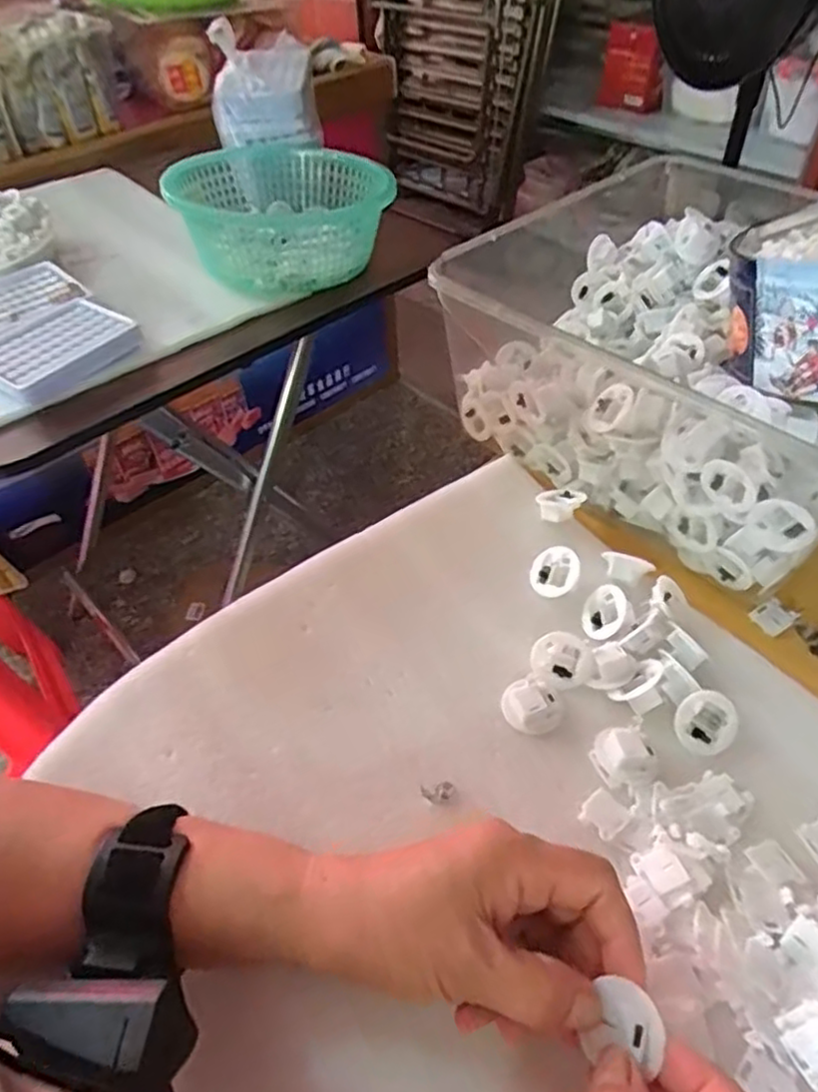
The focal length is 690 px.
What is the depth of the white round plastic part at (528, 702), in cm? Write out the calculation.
Edge pixels: (499, 706), (564, 706)
Actual span: about 3.5 cm
Span in the image = 564 - 499 = 65 px
Depth = focal length * actual span / span in the image = 690 * 3.5 / 65 = 37.2 cm
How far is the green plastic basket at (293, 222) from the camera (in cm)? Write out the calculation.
Edge pixels: (159, 190), (397, 190)
Actual span: about 26.5 cm
Span in the image = 397 - 159 = 238 px
Depth = focal length * actual span / span in the image = 690 * 26.5 / 238 = 76.8 cm
